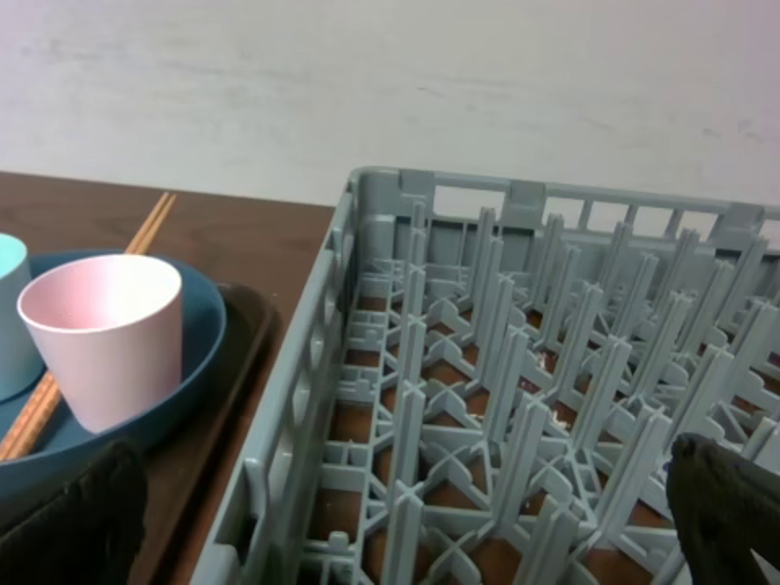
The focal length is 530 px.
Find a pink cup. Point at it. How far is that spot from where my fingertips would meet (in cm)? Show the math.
Where the fingertips would meet: at (393, 484), depth ~ 9.5 cm
Pink cup: at (101, 307), depth ~ 30.4 cm
Forward = object depth - fingertip depth = 30.4 - 9.5 = 20.9 cm
Right of the fingertips ~ -17.0 cm
Down from the fingertips ~ -2.5 cm
Distance = sqrt(forward**2 + right**2 + down**2) = sqrt(20.9**2 + (-17.0)**2 + (-2.5)**2) = 27.1 cm
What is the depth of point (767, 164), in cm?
53.8
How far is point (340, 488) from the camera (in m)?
0.281
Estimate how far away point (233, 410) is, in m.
0.331
